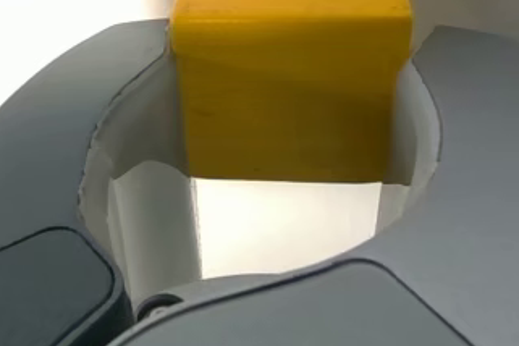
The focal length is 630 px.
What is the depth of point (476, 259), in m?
0.062
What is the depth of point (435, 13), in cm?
14.7
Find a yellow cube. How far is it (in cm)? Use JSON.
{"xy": [290, 47], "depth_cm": 10.1}
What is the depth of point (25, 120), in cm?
9.4
